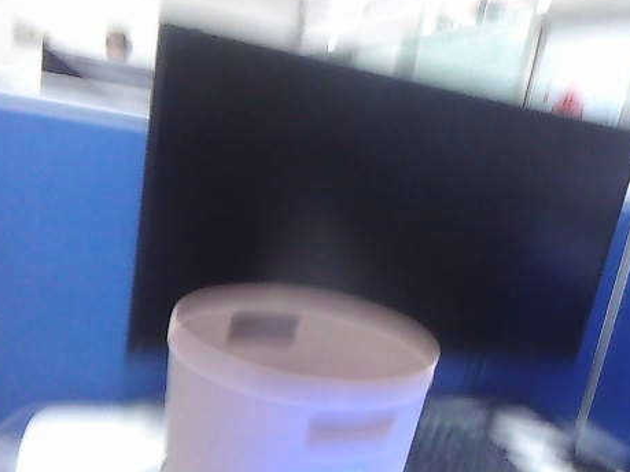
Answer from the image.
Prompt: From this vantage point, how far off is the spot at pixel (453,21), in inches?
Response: Approx. 134.1 in.

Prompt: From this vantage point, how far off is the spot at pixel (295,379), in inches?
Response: Approx. 22.3 in.

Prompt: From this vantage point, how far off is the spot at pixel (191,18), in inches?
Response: Approx. 23.4 in.

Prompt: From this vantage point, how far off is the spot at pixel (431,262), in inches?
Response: Approx. 29.7 in.

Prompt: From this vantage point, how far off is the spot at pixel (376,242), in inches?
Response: Approx. 28.3 in.

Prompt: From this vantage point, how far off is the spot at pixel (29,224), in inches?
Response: Approx. 28.9 in.

